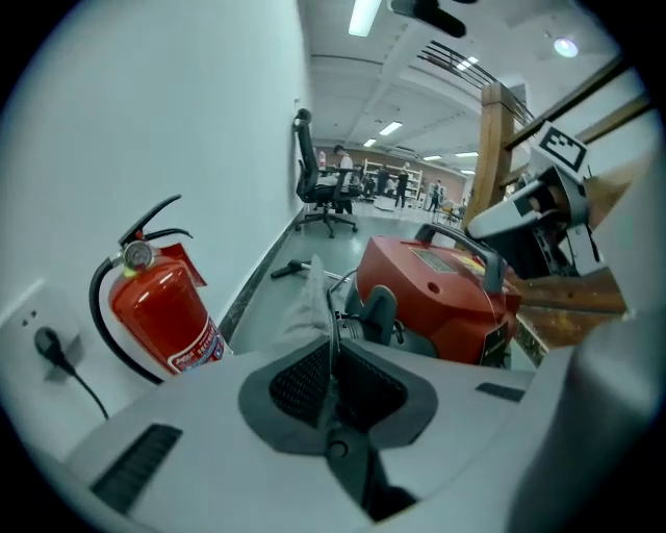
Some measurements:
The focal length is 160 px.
the depth at the dark inlet at pixel <380, 309> (m)? Leave out the unit.

0.12

depth of the surface at <340, 142>
[m] Leave out the unit.

4.85

How much distance lies between the surface at <200, 357> and the dark inlet at pixel <380, 309>, point to point (m)? Leave out the unit.

0.27

The surface at <244, 195> or the surface at <429, 331>: which one is farther away from the camera?

surface at <244, 195>

Give me the depth of the surface at <437, 343>. [m] Leave out the unit.

0.11

